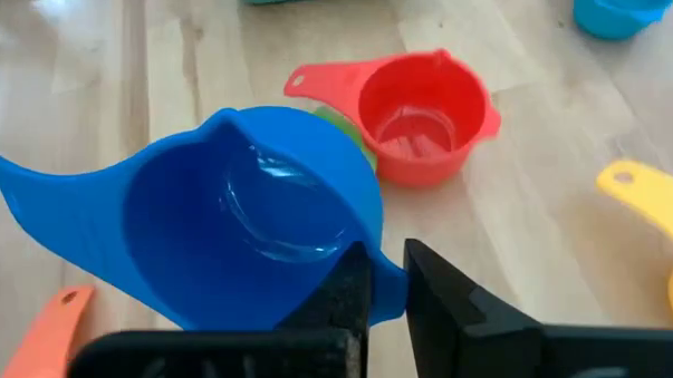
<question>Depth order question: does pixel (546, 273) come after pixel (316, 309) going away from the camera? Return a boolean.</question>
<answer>True</answer>
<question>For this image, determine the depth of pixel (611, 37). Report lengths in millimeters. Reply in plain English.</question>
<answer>Somewhere near 279 mm.</answer>
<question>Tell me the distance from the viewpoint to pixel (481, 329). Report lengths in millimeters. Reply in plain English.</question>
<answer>It's about 57 mm away.</answer>
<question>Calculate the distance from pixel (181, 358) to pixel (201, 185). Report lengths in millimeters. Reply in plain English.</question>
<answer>It's about 104 mm.</answer>
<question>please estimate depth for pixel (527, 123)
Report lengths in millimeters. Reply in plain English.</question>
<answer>Around 264 mm.</answer>
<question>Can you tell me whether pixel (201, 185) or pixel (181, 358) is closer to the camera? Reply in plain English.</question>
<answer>Pixel (181, 358) is in front.</answer>
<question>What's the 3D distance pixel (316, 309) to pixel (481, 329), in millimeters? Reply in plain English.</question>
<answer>I'd say 28 mm.</answer>
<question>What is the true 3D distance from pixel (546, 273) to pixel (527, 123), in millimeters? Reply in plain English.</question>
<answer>It comes to 111 mm.</answer>
